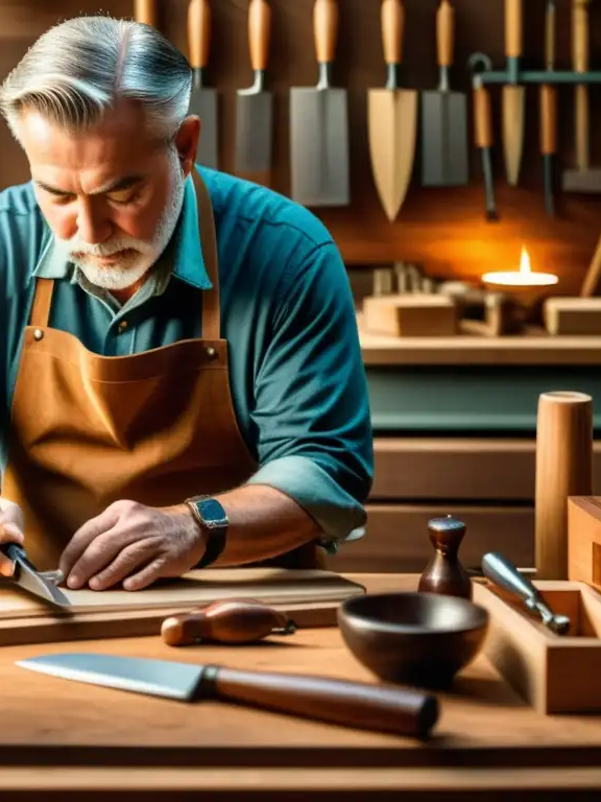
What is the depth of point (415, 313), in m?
4.082
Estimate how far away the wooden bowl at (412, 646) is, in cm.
156.5
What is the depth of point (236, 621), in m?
1.782
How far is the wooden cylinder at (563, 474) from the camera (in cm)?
209.2
